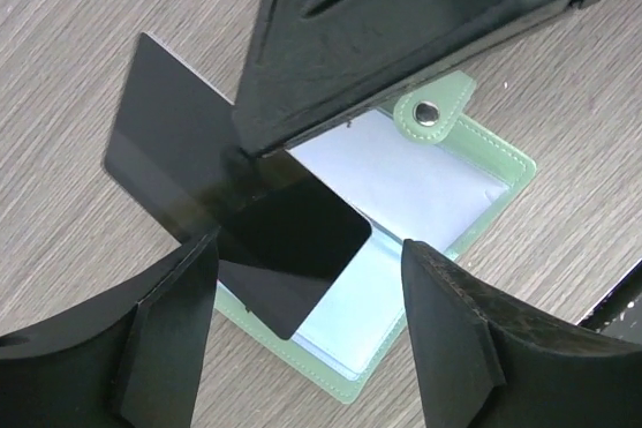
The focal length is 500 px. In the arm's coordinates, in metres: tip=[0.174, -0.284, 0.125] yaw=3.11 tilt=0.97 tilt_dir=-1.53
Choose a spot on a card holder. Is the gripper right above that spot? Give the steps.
Card holder: pixel (430, 182)
Going straight down, the gripper lands at: (332, 246)
Gap right in the picture ≈ 0.047 m
Gap up in the picture ≈ 0.030 m
Picture right, in the arm's axes = (cos(yaw), sin(yaw)) = (cos(3.11), sin(3.11)) = (-1.000, 0.032)
Picture up, in the arm's axes = (-sin(yaw), cos(yaw)) = (-0.032, -1.000)
Move = gap right × picture right + gap up × picture up = 0.047 × (-1.000, 0.032) + 0.030 × (-0.032, -1.000) = (-0.048, -0.028) m
Goal = tip + move = (0.174, -0.284) + (-0.048, -0.028) = (0.126, -0.312) m
Length of the move = √((-0.048)² + (-0.028)²) = 0.056 m
Lined up (within 0.02 m)? 0.056 ≥ 0.02, so no
